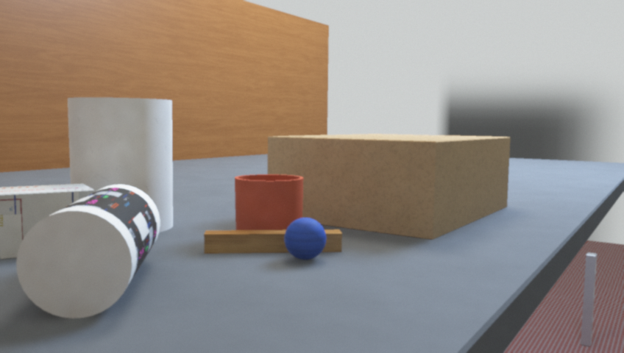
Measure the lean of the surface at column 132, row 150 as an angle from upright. 0°.
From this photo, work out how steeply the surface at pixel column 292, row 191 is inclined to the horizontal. 89°.
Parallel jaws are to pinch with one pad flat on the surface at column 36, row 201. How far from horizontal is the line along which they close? 0°.
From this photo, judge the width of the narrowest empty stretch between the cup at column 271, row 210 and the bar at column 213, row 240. 11 millimeters.
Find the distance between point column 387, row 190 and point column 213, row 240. 174 millimeters.
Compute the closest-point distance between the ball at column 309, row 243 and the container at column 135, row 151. 152 millimeters.
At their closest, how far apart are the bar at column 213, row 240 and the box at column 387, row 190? 77 millimeters.
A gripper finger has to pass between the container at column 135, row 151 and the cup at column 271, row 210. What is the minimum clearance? 75 millimeters.
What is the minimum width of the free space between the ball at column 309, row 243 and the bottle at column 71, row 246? 93 millimeters.
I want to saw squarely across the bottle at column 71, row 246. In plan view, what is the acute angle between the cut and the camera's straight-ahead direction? 82°.
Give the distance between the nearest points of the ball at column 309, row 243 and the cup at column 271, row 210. 36 millimeters.
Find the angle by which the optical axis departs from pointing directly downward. 84°.
